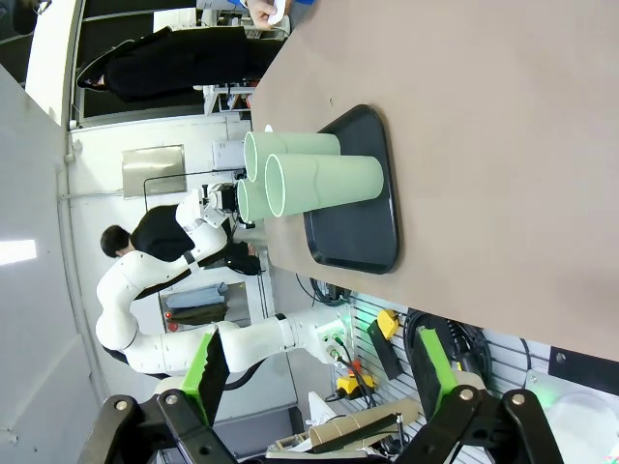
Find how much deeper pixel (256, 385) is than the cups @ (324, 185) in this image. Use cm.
About 409 centimetres.
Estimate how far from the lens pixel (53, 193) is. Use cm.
Roughly 312 centimetres from the viewpoint.
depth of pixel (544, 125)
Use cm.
It's about 25 centimetres away.
